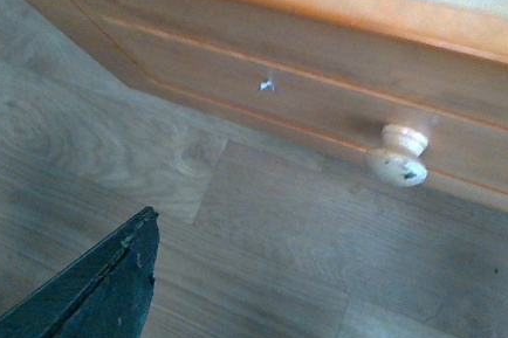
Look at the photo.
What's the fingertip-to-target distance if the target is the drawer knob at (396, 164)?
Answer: ~7.7 cm
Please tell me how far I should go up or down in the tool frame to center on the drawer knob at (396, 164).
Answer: 3.3 cm down
